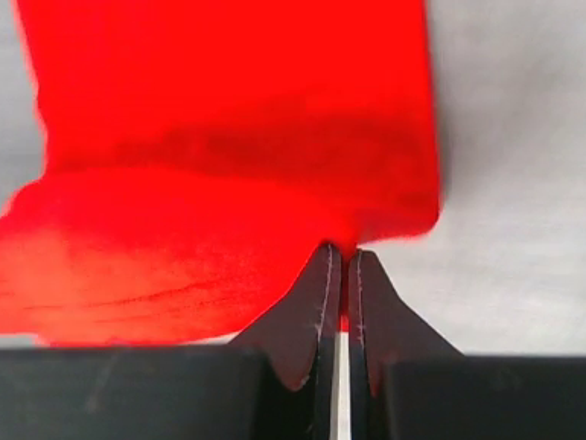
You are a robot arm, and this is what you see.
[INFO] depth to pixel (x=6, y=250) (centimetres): 24.3
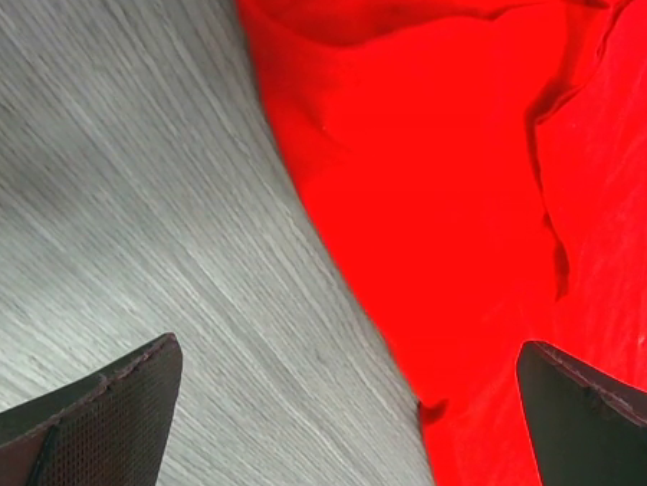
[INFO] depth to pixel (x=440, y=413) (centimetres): 32.8
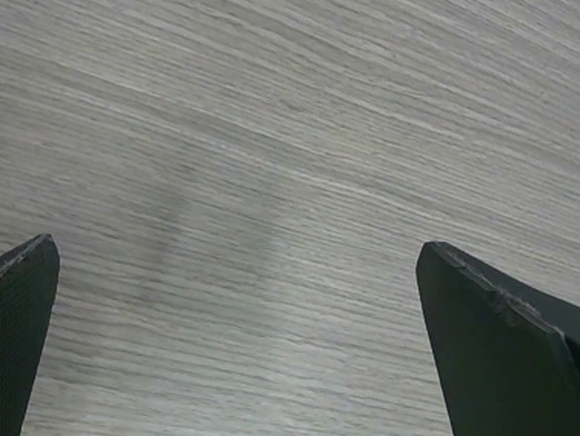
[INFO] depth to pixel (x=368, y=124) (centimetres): 25.1
